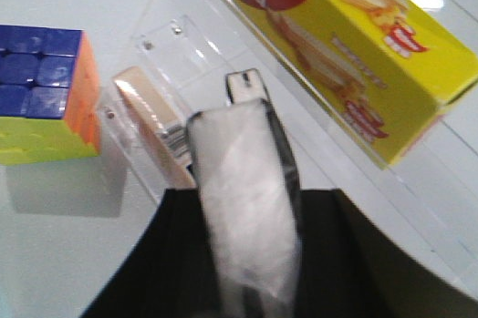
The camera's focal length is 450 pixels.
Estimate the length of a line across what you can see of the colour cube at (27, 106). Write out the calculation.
Physical size ≈ 12.2 cm
Edges: (27, 26), (27, 162)
Size in pixels = 162 - 26 = 136 px
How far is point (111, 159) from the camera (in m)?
0.43
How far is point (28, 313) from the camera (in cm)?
36.1
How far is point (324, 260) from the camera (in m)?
0.09
